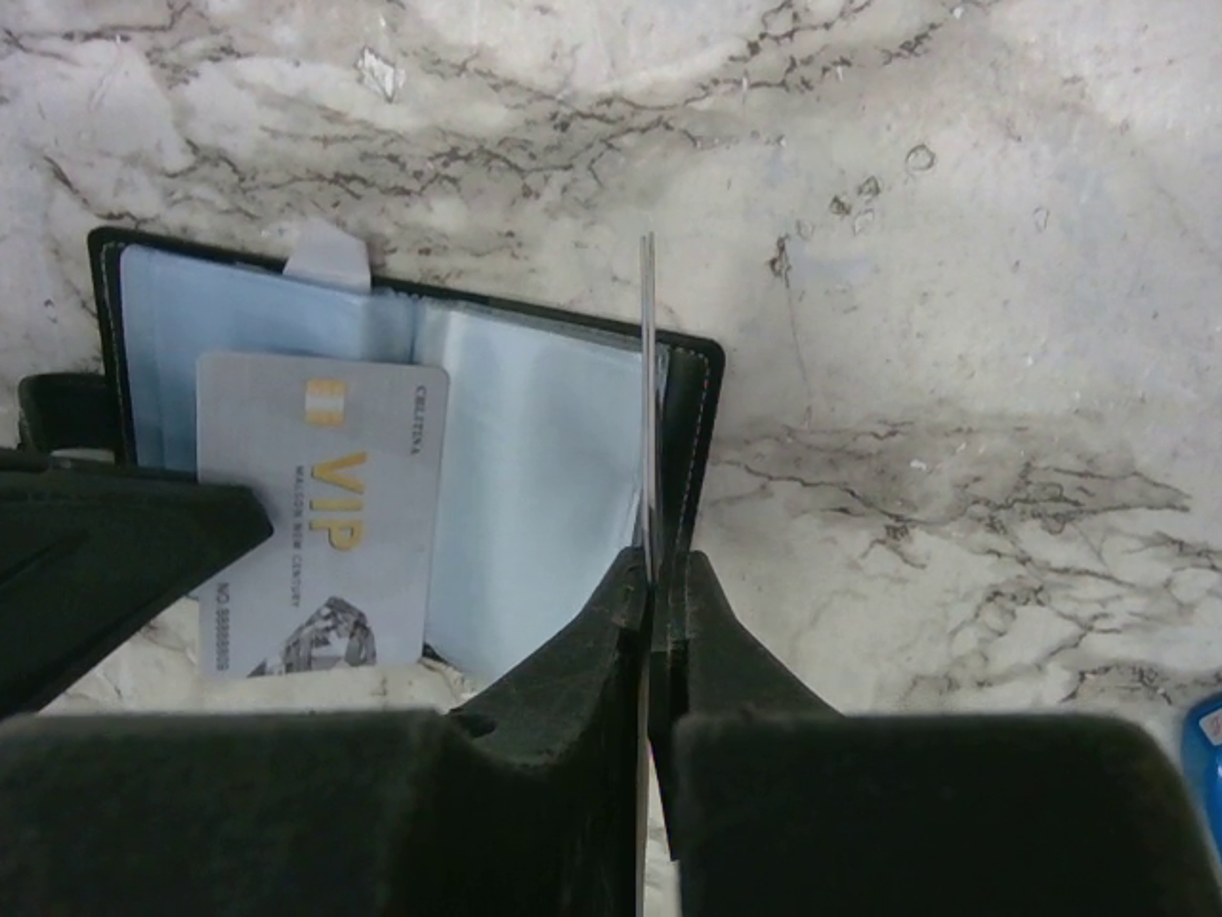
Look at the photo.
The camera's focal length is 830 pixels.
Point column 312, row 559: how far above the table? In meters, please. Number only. 0.020
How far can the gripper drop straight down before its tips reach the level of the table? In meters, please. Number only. 0.060
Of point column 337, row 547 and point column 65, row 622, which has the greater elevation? point column 65, row 622
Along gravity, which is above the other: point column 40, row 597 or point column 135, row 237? point column 40, row 597
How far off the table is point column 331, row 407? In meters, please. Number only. 0.018
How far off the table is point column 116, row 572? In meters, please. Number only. 0.052
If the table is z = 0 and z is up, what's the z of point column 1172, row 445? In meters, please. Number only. 0.000
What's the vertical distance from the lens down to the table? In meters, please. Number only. 0.191
